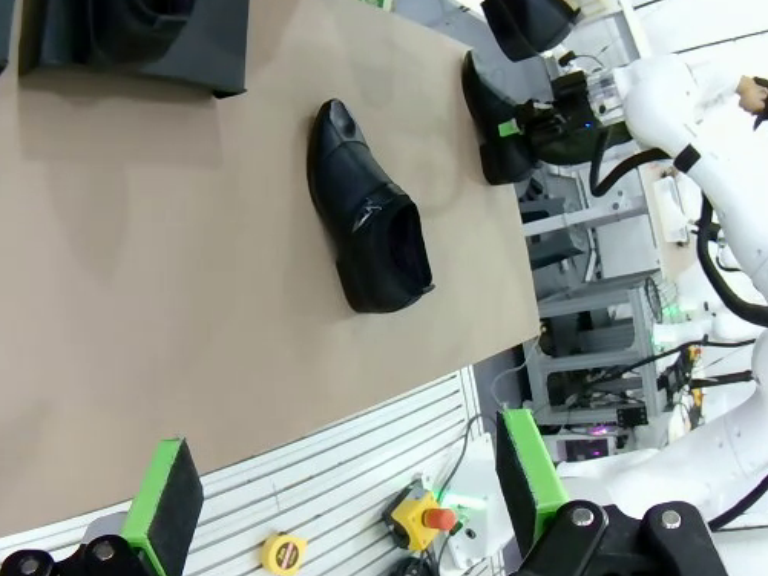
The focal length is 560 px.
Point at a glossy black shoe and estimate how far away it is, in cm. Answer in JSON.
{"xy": [371, 221], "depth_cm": 61.9}
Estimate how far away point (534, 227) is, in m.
2.673
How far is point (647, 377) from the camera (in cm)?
227.2
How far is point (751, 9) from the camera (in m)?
2.732
